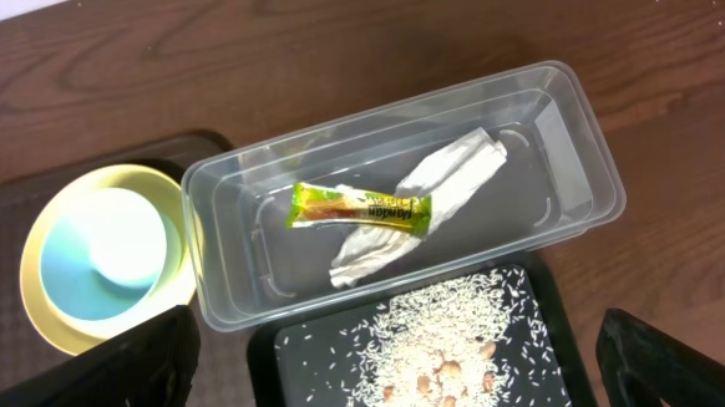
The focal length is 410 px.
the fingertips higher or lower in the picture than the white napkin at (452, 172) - Lower
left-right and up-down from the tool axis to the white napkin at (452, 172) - Right by 2 in / down by 3 in
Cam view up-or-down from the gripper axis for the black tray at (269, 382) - Down
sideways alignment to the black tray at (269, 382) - Left by 4 in
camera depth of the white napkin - 15 in
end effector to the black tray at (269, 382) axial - 8 in
